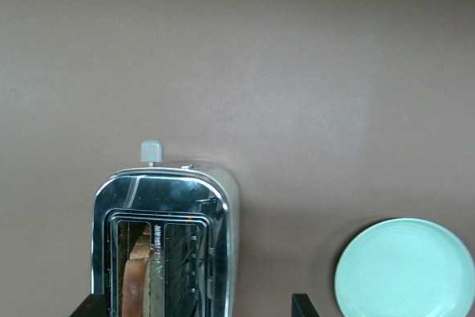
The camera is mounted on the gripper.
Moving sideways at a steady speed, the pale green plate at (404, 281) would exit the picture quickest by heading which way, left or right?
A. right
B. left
A
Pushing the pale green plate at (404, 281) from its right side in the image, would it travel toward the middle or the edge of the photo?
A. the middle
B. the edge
A
